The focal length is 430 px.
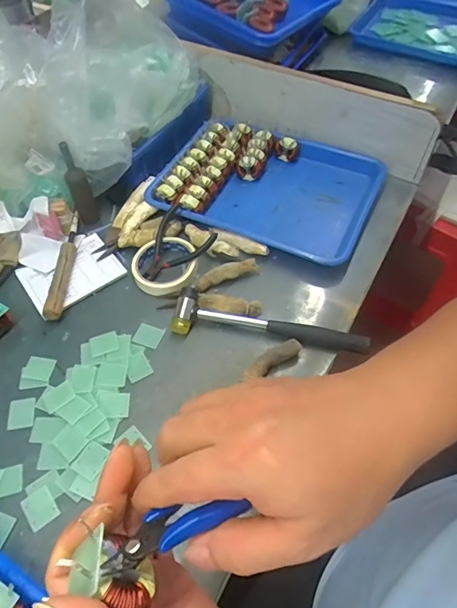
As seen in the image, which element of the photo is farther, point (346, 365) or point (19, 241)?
point (19, 241)

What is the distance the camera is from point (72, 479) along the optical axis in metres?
0.461

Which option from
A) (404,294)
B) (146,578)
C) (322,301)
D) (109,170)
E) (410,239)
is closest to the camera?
(146,578)

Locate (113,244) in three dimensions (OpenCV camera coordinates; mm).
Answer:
(-172, -89, 639)

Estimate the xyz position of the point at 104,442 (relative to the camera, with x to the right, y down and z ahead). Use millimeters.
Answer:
(-139, 155, 481)

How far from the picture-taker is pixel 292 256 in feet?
2.007

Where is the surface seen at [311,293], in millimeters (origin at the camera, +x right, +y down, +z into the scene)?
(116, -15, 603)

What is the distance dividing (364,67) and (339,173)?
15.85 inches

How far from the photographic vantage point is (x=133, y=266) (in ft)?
1.975

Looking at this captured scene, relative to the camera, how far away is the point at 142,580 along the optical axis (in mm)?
227

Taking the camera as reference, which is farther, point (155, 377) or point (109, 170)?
point (109, 170)

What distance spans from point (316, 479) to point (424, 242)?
983mm

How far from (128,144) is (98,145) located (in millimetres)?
42

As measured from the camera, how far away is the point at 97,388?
0.517 m

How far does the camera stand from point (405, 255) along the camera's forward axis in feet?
3.615

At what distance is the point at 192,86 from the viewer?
70.5cm

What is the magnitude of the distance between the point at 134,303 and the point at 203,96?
419 mm

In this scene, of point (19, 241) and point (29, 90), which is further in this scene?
point (19, 241)

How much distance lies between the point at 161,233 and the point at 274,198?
8.06 inches

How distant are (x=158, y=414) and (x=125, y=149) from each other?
375 mm

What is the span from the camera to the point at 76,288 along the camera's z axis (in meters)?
0.603

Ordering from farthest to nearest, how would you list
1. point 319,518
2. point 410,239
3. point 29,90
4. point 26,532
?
point 410,239, point 29,90, point 26,532, point 319,518

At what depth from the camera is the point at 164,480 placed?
0.231 metres
